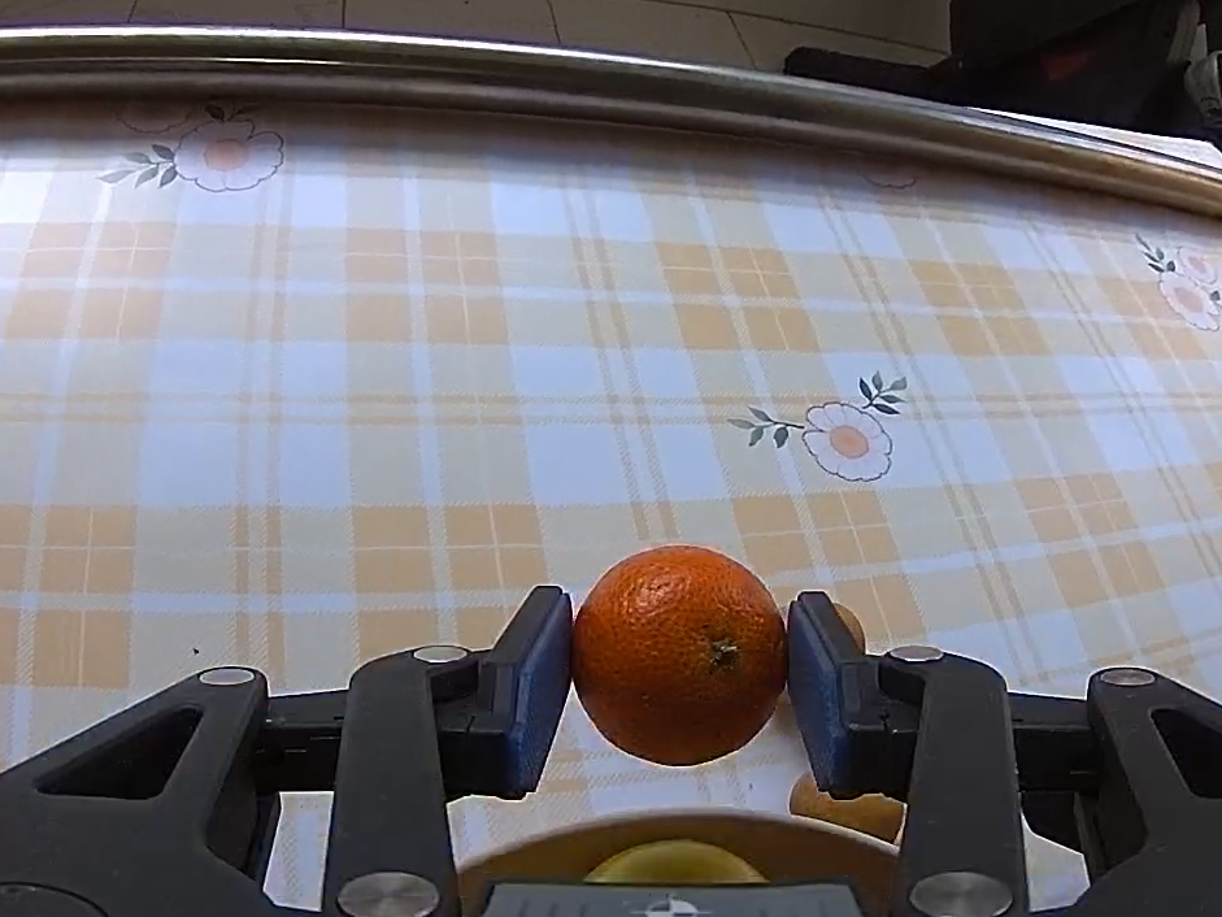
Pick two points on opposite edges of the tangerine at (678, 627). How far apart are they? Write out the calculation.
Actual span ≈ 3.1 cm
Edges: (678, 546), (678, 764)
Apparent span = 764 - 546 = 218 px
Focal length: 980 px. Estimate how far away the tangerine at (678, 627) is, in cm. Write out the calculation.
Depth = focal length · actual span / apparent span = 980 · 3.1 / 218 = 13.9 cm
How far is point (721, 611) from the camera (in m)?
0.130
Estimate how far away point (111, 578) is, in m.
0.203
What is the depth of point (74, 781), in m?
0.071
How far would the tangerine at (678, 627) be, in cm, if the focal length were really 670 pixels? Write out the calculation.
Depth = focal length · actual span / apparent span = 670 · 3.1 / 218 = 9.5 cm
